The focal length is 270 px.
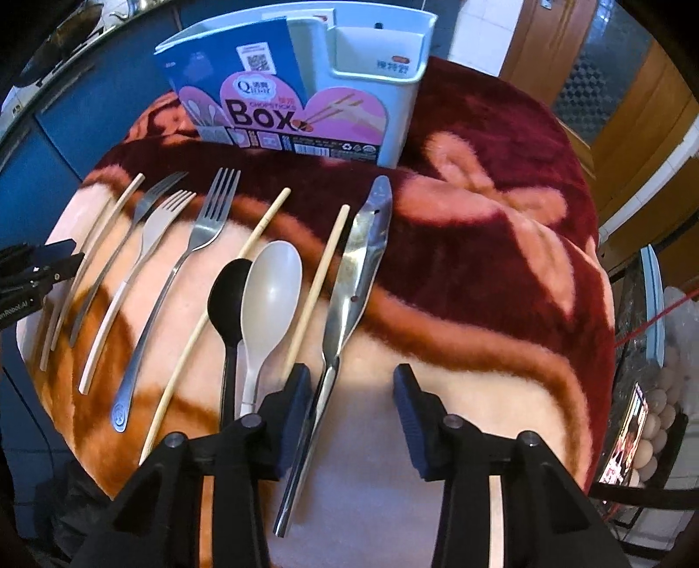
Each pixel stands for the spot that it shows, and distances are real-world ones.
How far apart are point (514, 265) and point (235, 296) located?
6.31 inches

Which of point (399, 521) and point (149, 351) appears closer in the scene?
point (399, 521)

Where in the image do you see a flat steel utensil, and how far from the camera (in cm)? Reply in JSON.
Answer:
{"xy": [362, 258], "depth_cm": 13.2}

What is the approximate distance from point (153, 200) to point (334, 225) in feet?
0.48

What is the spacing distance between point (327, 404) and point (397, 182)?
5.47 inches

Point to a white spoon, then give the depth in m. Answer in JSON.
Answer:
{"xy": [270, 288], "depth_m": 0.128}

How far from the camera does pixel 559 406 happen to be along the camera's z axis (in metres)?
0.11

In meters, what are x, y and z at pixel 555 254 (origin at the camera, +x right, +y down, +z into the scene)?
(0.143, -0.034, 0.145)

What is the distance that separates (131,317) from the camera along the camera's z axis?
129 millimetres

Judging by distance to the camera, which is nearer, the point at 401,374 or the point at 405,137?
the point at 401,374

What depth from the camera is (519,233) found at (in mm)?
149

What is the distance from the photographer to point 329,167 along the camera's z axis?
0.17 metres

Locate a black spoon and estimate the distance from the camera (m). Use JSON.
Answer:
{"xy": [229, 296], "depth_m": 0.122}

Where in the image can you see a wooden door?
(646, 109)

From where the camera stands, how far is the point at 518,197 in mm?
181

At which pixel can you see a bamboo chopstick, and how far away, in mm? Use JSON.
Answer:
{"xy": [319, 283], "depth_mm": 134}

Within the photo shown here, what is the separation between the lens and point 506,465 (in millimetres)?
61

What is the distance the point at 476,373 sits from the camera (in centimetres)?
12.2

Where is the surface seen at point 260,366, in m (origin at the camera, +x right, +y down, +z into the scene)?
(-0.041, 0.029, 0.116)

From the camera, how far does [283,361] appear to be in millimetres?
124

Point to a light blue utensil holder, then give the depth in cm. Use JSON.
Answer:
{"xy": [380, 74], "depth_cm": 10.4}

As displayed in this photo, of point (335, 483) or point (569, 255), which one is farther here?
point (569, 255)

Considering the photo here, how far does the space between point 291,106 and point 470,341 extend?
0.561 ft
